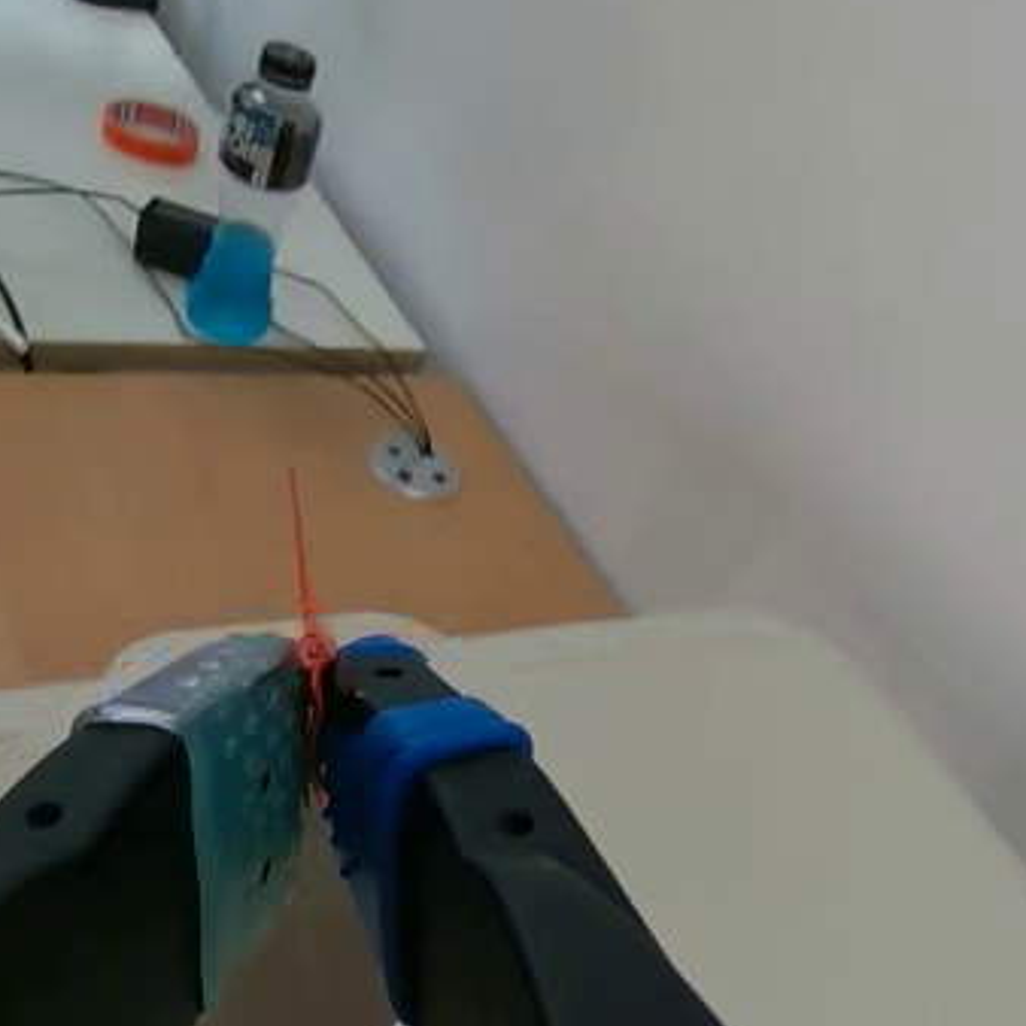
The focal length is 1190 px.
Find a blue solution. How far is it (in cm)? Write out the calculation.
Pixel: (226, 305)
Edges: (227, 344), (234, 223)
Apparent size = sqrt((234 - 227)**2 + (344 - 223)**2) = 121 px
Actual size ~ 9.2 cm
Depth = focal length * actual size / apparent size = 1190 * 9.2 / 121 = 90.5 cm
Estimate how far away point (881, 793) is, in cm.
50.8
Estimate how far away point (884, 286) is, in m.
0.668
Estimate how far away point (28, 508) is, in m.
0.776
